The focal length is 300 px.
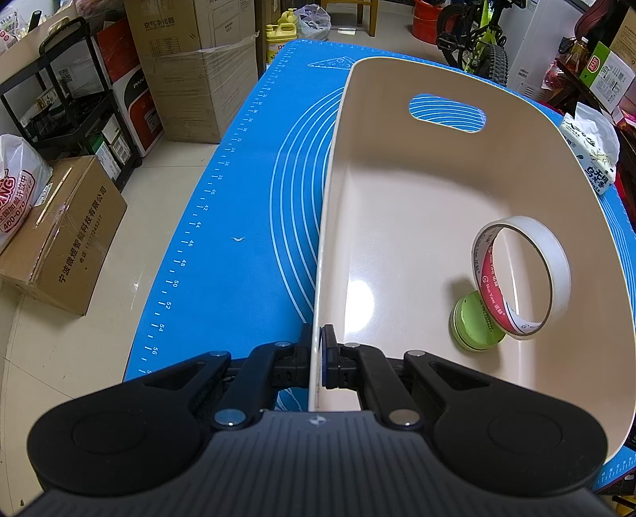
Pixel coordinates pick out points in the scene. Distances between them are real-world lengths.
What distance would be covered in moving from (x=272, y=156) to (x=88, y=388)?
752 mm

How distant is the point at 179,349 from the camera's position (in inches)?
7.81

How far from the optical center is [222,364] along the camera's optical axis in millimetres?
80

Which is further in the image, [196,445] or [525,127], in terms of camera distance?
[525,127]

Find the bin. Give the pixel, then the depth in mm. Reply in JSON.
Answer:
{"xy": [398, 191], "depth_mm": 279}

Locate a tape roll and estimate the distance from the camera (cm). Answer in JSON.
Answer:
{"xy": [521, 278], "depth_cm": 23.5}

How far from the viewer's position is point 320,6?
50.94 inches

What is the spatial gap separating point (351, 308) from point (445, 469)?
0.180 meters

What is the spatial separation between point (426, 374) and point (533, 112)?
0.899 ft

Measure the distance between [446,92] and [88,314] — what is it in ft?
3.018

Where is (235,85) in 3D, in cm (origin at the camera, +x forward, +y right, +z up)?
(85.9, -29.0, 59.4)

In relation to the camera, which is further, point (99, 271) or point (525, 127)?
point (99, 271)

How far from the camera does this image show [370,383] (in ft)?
0.240

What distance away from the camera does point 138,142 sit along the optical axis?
0.830 metres

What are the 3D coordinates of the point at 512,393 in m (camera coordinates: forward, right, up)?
(0.060, 0.050, -0.035)

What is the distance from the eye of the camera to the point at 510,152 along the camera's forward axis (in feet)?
0.799

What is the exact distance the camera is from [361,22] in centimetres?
161.3

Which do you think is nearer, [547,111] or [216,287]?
[216,287]

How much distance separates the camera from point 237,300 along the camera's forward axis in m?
0.220
